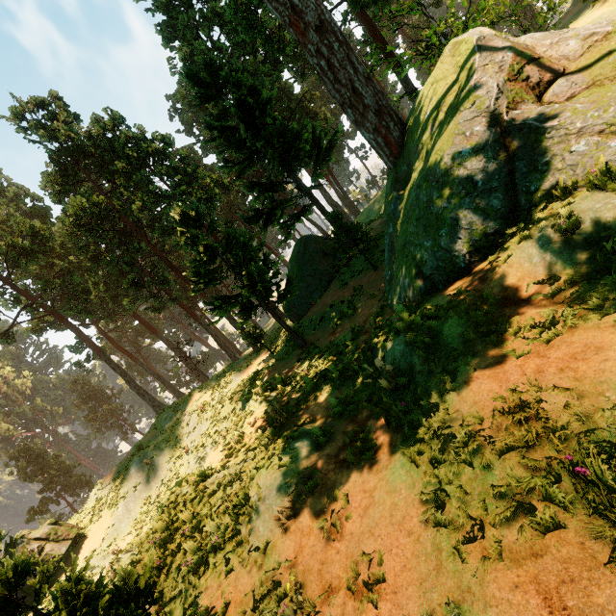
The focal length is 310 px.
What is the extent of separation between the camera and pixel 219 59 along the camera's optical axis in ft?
56.9

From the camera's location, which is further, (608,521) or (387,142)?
(387,142)

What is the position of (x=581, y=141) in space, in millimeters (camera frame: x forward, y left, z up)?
(5543, -4928, 3005)

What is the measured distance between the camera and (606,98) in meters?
5.55

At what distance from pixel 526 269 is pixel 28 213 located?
57.0m

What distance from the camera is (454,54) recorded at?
9.45 m

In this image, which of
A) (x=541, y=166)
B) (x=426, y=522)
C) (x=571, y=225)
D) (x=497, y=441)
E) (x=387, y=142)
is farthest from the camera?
(x=387, y=142)

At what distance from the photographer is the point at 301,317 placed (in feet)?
60.2

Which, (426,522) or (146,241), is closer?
(426,522)

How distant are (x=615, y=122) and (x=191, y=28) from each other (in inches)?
1705

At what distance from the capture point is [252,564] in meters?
5.91

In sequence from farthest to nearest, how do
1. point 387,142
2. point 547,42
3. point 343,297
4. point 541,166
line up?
1. point 343,297
2. point 387,142
3. point 547,42
4. point 541,166

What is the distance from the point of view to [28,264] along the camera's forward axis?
91.1 ft

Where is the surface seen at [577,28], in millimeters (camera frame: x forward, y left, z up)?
(7473, -6527, 6784)

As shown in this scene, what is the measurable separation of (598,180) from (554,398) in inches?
159

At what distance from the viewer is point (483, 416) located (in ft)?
13.6

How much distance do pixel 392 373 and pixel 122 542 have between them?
2331cm

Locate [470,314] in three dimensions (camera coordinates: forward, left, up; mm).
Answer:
(5926, -3120, -120)

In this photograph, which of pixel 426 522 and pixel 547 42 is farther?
pixel 547 42

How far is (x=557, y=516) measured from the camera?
2.95m

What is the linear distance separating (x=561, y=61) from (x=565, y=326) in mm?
7121

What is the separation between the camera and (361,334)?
38.1 ft

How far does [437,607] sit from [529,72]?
1025 centimetres
